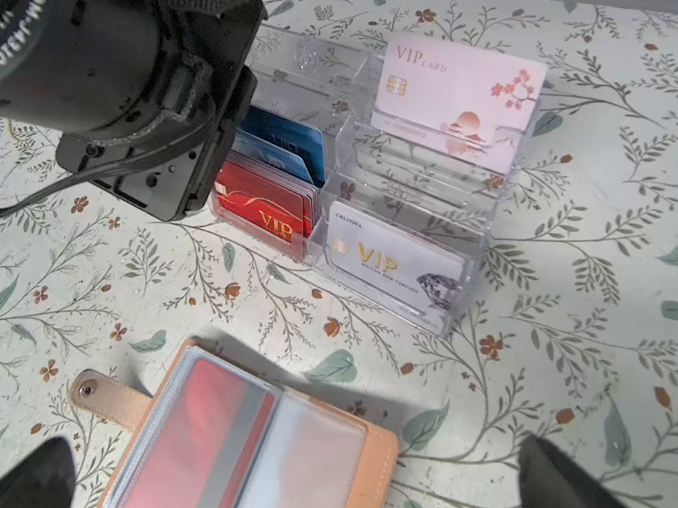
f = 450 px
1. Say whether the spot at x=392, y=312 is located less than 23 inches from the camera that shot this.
Yes
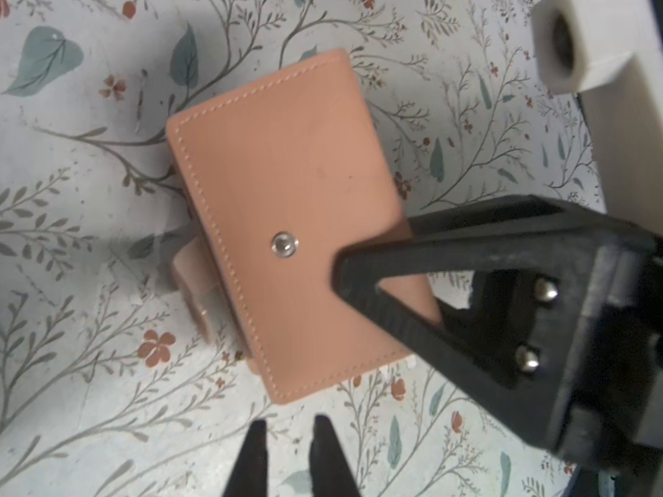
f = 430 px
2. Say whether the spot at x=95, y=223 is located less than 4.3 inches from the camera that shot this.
No
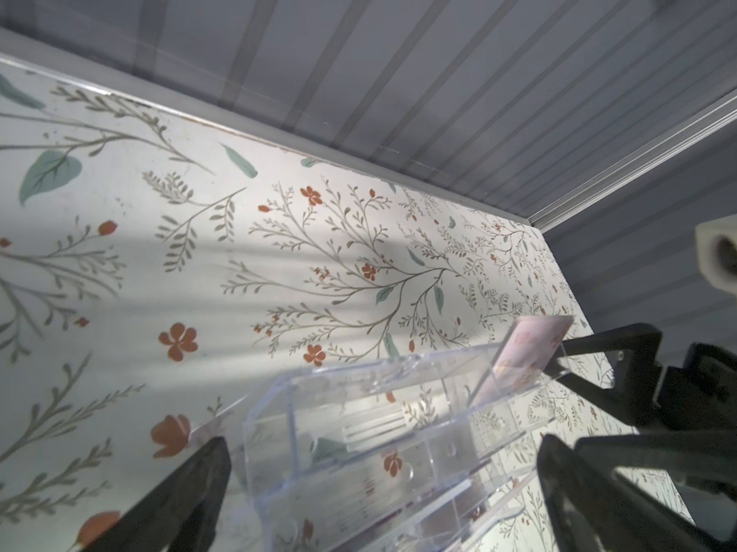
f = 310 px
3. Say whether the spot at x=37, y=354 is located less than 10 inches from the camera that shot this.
Yes
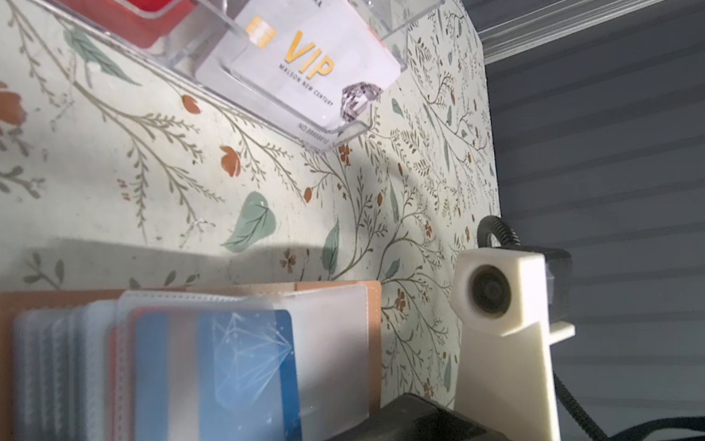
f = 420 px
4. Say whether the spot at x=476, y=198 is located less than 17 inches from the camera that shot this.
No
